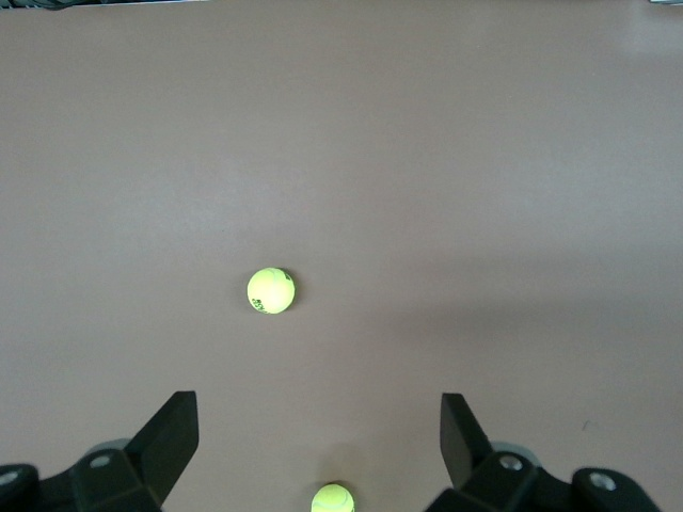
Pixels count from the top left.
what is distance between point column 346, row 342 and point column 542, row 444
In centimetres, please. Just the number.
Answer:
35.6
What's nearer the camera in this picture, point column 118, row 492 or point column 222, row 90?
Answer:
point column 118, row 492
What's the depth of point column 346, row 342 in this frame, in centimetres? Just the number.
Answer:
64.3
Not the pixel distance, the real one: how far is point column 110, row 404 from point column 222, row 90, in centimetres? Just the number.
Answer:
51.9
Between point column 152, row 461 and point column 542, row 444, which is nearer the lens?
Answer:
point column 152, row 461
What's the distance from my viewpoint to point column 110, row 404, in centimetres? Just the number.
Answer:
64.8
